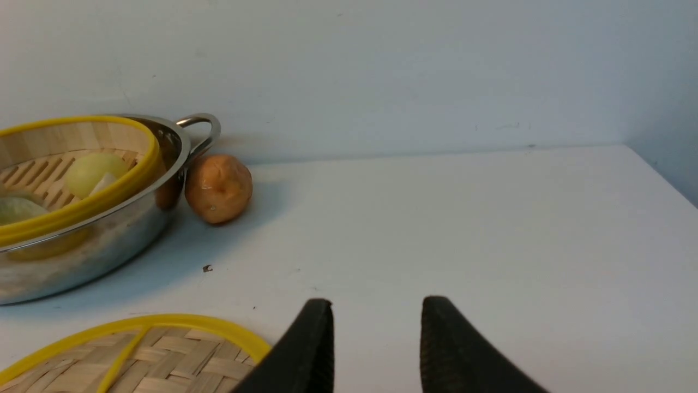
Does the spot at column 163, row 355 lie beyond 50 cm of the camera?
no

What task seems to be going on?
Possibly handling kitchen items on a table

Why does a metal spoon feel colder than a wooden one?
Metal conducts heat away from your hand faster than wood does.

Depth to the surface at column 576, row 199, please. I need it in cm.
48.8 cm

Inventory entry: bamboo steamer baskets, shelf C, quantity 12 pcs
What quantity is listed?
12 pcs

Judge whether the surface at column 665, row 364 lies more than 10 cm away from the camera.
yes

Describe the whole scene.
A white table stands against a pale wall, with most of its right side bare. On the left, a shiny metal pot holds a yellow-rimmed woven basket with pale green items in it, and a brown roundish object sits by its handle. Another woven piece with a yellow rim is at the lower left, and two dark gripper fingers reach in from the bottom.

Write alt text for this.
A gripper faces a white table with a metal pot, yellow-rimmed woven items and a brown lumpy object.

